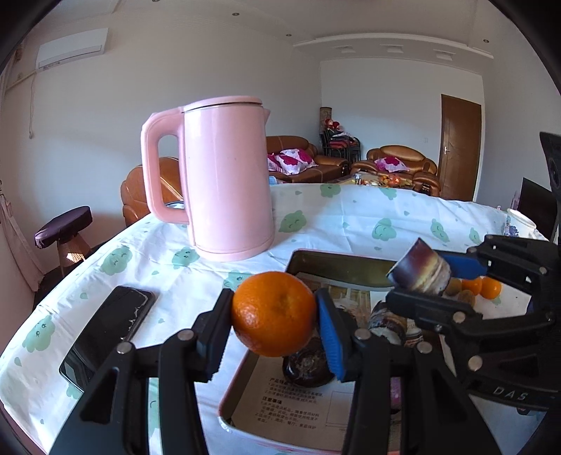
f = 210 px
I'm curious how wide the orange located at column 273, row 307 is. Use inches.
1.6
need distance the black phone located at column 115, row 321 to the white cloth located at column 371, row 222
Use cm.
43.5
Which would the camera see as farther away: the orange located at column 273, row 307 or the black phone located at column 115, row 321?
black phone
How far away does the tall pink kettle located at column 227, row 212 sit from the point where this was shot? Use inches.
11.2
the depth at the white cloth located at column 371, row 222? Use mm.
381
